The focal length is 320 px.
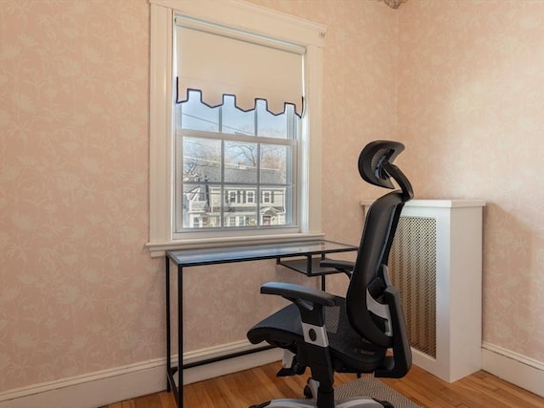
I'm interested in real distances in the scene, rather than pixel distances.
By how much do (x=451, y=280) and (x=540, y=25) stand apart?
5.03ft

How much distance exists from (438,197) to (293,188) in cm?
107

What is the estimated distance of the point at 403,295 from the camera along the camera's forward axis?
7.56 feet

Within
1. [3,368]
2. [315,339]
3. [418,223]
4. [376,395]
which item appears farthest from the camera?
[418,223]

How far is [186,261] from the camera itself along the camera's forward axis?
1533 mm

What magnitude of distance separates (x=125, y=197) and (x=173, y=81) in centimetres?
72

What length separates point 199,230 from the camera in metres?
2.02

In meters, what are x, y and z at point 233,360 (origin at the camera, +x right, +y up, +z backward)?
(-0.24, -0.99, -2.04)

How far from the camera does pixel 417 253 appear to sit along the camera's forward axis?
2.19 metres

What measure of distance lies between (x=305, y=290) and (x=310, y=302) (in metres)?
0.05

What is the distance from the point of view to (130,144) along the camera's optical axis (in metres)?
1.75

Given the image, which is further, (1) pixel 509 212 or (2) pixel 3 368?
(1) pixel 509 212

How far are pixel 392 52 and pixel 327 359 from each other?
2.48 meters

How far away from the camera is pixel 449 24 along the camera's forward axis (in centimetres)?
229

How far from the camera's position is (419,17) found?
2.50m

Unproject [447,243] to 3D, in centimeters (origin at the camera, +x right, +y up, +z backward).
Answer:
(105, -24, -195)

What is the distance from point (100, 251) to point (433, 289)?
1.99 meters

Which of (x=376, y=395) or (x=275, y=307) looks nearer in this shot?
(x=376, y=395)

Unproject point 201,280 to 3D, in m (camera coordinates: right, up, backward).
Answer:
(-0.43, -0.47, -1.97)

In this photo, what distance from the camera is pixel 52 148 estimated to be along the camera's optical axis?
1.58m

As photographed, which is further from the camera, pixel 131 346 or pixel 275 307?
pixel 275 307

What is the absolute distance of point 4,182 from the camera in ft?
4.89

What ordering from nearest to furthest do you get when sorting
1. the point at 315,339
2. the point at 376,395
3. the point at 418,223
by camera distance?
the point at 315,339
the point at 376,395
the point at 418,223
